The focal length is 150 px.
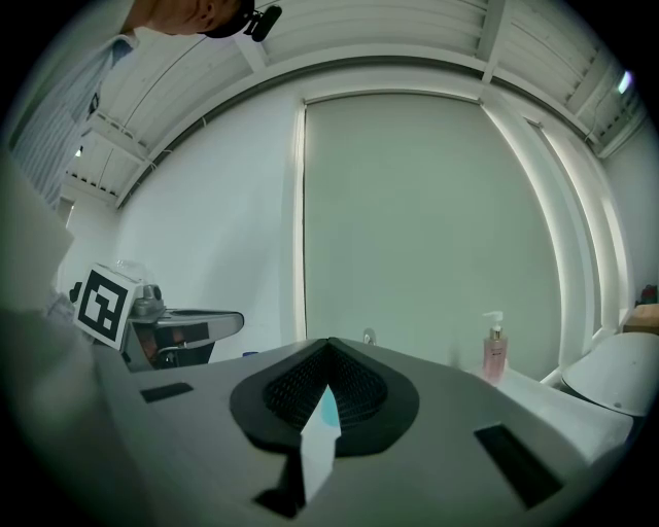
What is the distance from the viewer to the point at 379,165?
686mm

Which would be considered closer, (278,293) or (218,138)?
(278,293)

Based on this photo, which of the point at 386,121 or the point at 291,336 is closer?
the point at 291,336

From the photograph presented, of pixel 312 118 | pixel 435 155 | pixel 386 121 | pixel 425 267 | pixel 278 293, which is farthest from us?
pixel 312 118

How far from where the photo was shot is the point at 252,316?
0.498m

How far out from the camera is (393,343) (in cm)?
53.5

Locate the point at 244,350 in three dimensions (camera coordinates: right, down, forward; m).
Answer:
(-0.310, 0.322, 0.485)

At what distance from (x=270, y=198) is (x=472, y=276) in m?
0.897

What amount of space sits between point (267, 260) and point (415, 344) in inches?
25.15

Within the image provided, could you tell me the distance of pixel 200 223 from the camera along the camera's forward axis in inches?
26.14

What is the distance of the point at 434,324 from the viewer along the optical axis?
1.689 feet

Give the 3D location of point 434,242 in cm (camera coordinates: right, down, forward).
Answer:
(43.5, -8.5, 57.4)

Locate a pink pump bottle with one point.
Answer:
(495, 350)

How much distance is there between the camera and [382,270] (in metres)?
0.597

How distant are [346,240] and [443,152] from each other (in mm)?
748

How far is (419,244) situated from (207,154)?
4.729 ft

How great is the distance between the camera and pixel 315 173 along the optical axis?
749 mm

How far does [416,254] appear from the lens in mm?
581
